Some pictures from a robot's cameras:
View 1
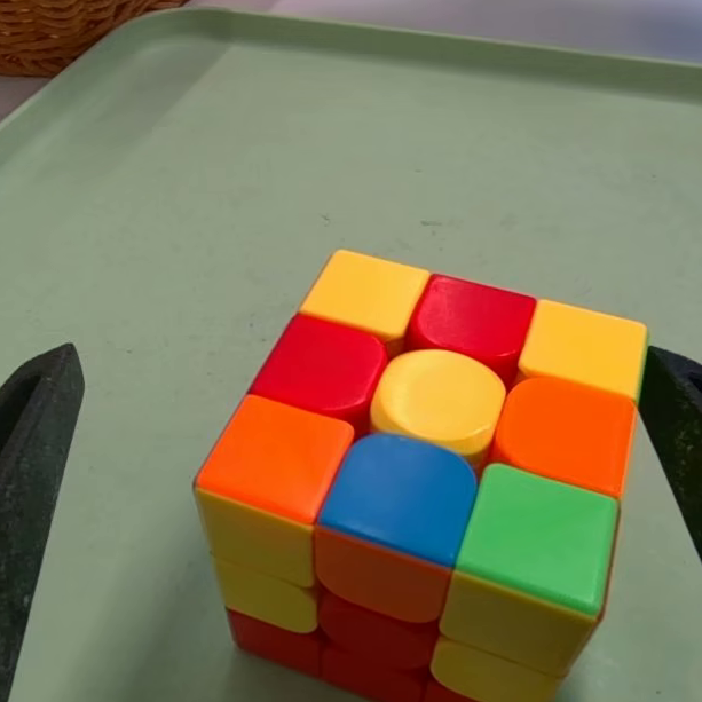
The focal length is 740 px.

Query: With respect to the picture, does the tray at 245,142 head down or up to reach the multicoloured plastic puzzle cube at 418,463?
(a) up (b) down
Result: b
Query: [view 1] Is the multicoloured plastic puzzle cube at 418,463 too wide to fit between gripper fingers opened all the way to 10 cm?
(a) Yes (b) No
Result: b
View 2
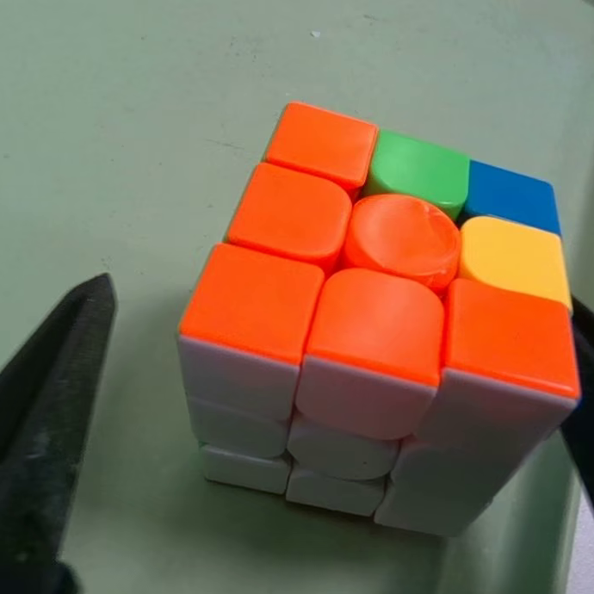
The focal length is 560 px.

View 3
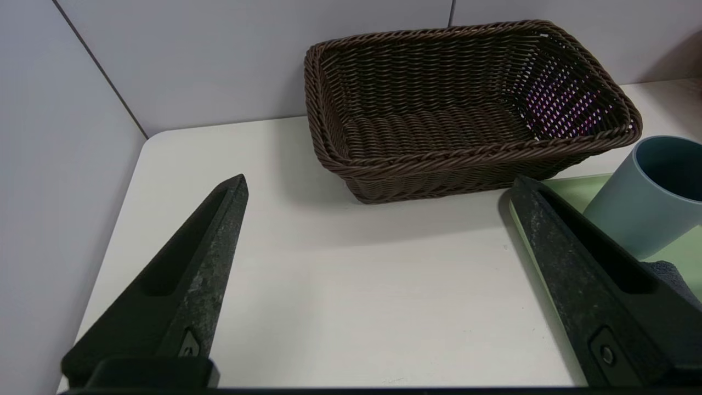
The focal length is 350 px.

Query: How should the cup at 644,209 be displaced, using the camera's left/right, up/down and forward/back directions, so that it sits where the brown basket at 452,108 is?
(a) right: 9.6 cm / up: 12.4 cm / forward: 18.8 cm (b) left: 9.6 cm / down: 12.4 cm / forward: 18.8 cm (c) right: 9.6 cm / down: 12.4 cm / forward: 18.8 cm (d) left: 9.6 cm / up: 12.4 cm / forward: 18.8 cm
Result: d
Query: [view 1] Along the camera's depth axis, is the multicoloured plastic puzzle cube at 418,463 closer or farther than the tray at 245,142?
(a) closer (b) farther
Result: a
